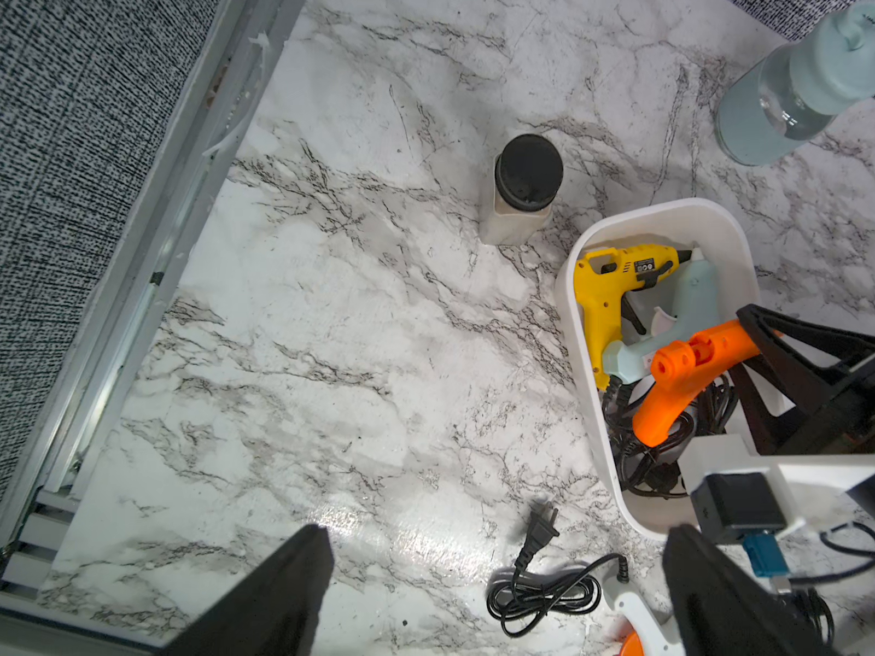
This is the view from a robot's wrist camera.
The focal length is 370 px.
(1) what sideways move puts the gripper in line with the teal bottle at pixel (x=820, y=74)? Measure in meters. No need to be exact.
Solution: right 0.25
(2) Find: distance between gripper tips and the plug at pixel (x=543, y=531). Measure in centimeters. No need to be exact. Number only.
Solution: 26
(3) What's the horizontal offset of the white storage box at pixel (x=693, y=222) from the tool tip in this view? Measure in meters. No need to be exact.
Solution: right 0.17
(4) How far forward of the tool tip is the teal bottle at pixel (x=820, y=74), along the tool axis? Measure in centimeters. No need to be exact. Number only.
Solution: 27
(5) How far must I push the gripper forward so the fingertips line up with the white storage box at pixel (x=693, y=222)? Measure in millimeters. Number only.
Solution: 251
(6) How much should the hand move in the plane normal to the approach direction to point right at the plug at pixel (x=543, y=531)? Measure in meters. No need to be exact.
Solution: right 0.05; down 0.20
